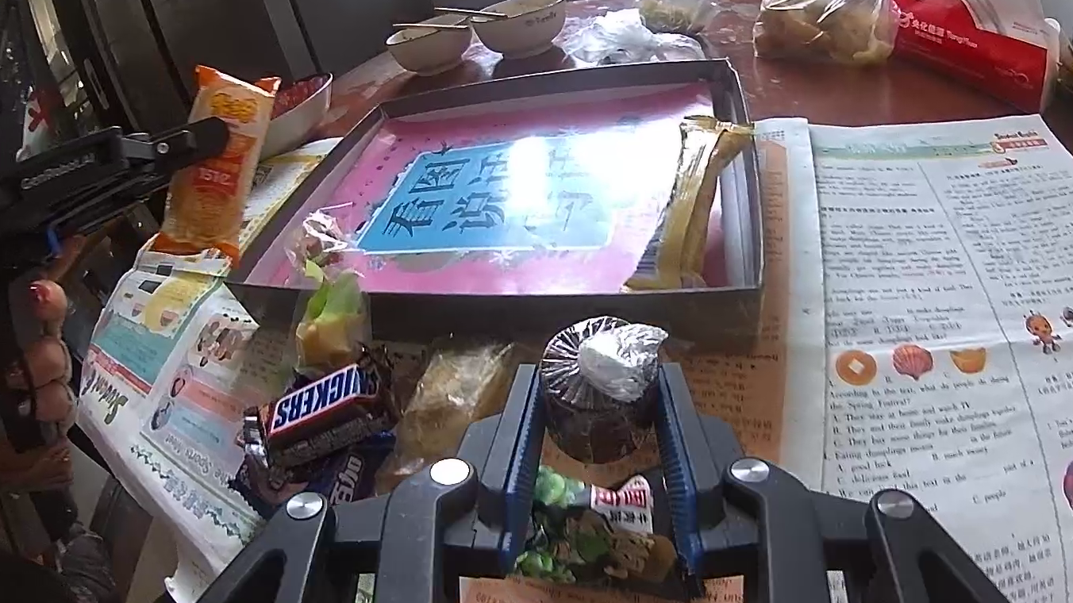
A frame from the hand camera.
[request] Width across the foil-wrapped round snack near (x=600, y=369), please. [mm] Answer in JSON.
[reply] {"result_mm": 26}
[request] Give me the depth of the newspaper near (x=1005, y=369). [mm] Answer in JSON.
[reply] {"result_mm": 156}
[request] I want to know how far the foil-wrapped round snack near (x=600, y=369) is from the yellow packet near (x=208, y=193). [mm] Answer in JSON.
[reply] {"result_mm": 204}
